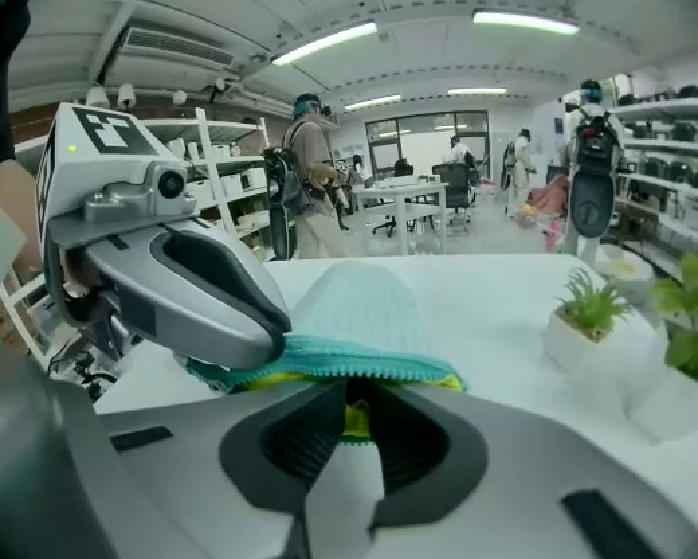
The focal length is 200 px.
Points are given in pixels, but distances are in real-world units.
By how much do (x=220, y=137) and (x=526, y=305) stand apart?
3.290 metres

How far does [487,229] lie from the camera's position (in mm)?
2610

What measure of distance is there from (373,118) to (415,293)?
5.855 meters

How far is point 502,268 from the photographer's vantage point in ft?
0.959

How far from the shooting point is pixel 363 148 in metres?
4.783

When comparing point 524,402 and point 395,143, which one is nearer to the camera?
point 524,402

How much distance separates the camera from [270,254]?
267.0 cm

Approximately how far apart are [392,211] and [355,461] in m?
2.005

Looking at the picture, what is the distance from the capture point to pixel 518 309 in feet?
0.673

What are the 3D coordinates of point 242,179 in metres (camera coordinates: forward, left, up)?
(2.264, 1.348, 1.249)

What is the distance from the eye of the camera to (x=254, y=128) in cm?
216.9

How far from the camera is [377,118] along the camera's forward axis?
14.380 ft

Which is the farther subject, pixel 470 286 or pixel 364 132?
pixel 364 132

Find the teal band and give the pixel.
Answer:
[329,364]

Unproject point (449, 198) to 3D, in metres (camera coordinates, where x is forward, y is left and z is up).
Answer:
(2.385, -1.297, 1.064)

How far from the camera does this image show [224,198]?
188.8 cm

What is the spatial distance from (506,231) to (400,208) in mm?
2079

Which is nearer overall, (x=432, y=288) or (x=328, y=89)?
(x=432, y=288)
